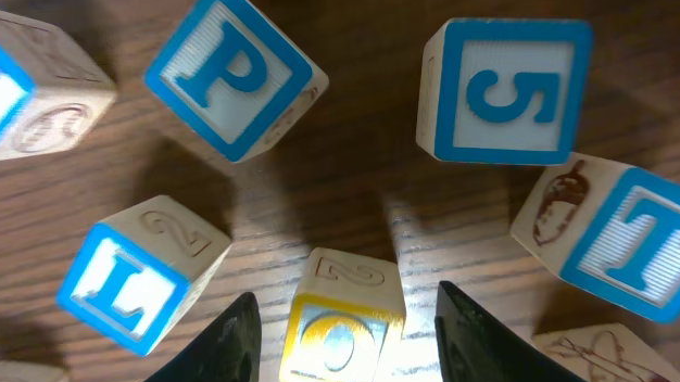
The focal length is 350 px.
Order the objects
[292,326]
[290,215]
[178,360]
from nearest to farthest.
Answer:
[178,360] < [292,326] < [290,215]

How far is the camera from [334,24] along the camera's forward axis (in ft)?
0.34

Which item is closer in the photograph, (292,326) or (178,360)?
(178,360)

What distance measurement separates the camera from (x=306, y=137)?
0.365ft

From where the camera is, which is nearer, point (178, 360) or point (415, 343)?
point (178, 360)

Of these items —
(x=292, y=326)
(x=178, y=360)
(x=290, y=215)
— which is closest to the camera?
(x=178, y=360)

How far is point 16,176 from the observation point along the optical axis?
0.12m

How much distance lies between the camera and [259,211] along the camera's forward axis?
118 millimetres

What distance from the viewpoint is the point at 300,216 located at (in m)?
0.12

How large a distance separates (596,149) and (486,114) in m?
0.05

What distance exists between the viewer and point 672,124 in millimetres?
102

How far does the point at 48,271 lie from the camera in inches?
5.12

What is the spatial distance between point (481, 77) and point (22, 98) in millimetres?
107

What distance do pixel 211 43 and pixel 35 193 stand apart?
9.8cm

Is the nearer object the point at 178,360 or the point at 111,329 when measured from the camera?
the point at 178,360

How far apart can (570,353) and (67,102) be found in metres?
0.16

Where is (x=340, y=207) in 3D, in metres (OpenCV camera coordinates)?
(0.000, 0.005, 0.116)

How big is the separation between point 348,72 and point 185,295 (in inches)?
3.08

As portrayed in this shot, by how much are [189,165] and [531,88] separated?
101 mm

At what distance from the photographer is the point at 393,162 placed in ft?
0.36

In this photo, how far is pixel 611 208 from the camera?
79 millimetres

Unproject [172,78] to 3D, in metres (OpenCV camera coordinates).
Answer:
(-0.039, -0.026, 0.080)

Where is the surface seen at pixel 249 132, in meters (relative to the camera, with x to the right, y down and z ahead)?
(-0.021, -0.013, 0.081)
